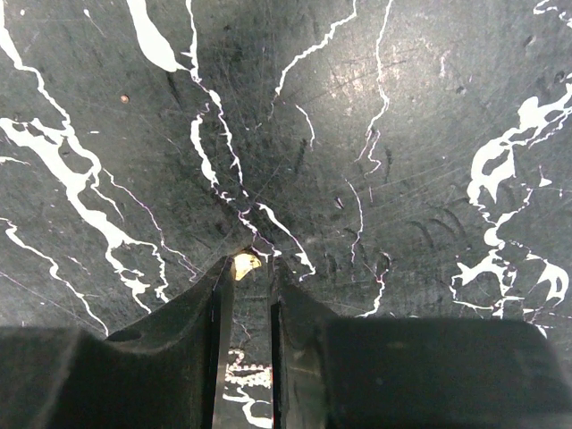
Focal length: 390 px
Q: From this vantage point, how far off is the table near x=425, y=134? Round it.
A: 14 cm.
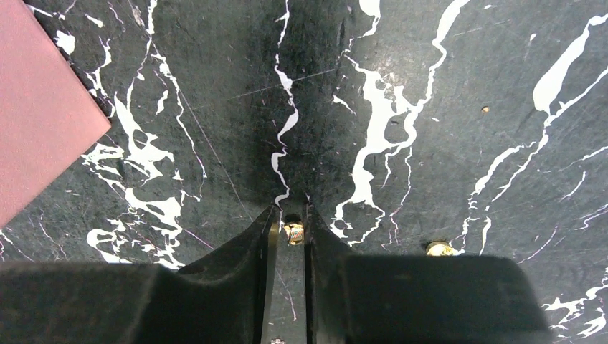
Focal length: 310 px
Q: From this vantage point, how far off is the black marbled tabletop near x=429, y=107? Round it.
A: 12 cm.
